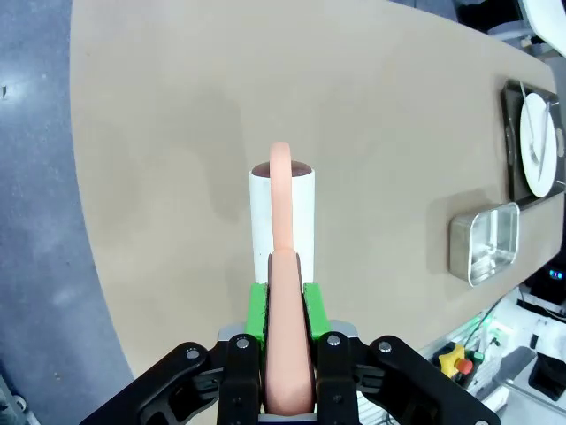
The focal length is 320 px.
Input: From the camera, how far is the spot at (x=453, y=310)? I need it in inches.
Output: Close to 21.4 inches.
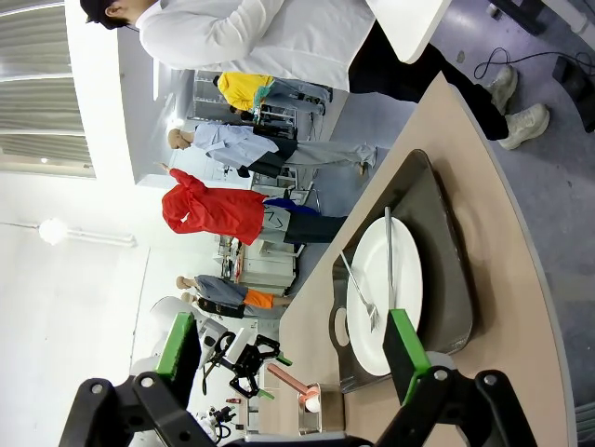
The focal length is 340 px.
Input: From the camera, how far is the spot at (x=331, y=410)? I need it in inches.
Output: Close to 24.8 inches.
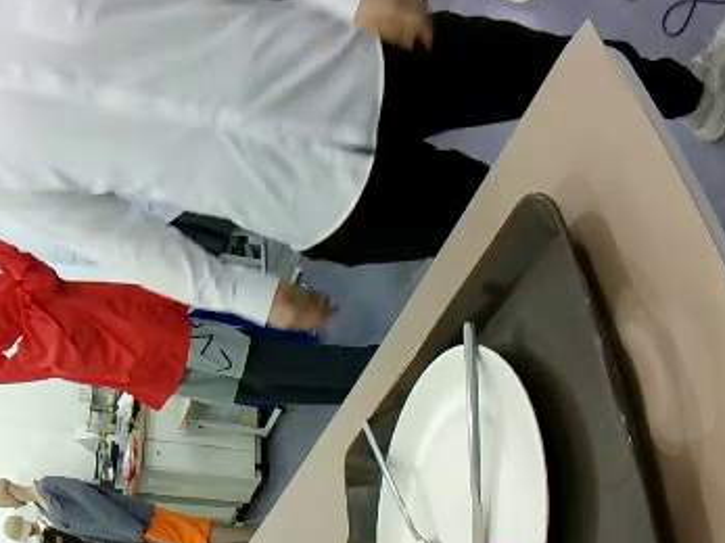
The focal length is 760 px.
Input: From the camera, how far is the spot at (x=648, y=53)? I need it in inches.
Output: Close to 66.8 inches.
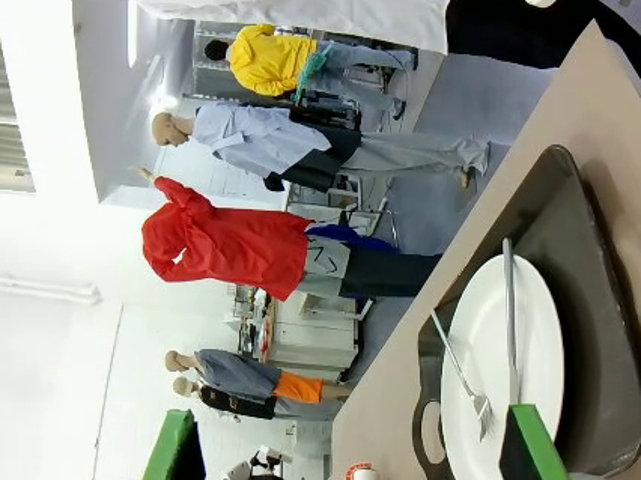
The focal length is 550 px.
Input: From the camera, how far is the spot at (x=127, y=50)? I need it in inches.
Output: Close to 155.6 inches.
